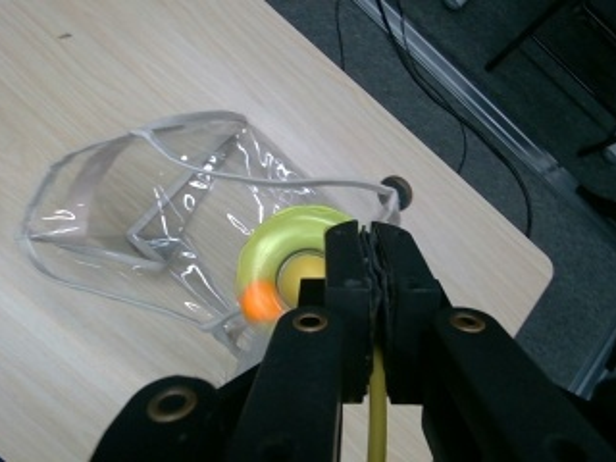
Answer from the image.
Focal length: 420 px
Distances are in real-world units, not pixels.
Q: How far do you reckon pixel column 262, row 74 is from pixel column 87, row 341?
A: 0.389 meters
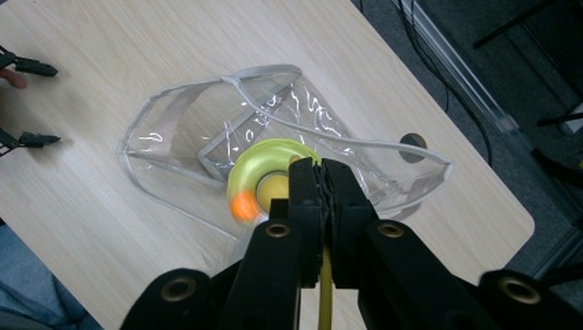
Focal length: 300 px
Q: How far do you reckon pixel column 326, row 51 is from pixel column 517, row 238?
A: 0.447 meters
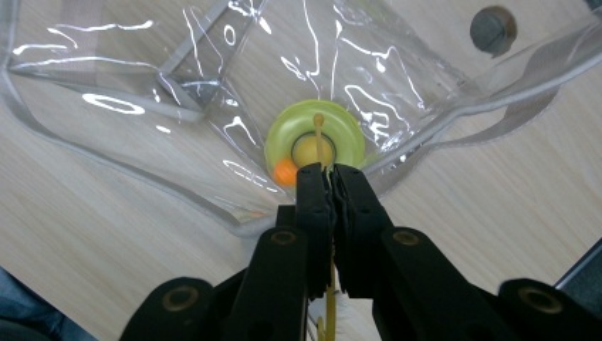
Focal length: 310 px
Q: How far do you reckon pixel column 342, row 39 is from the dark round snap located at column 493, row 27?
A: 0.156 meters
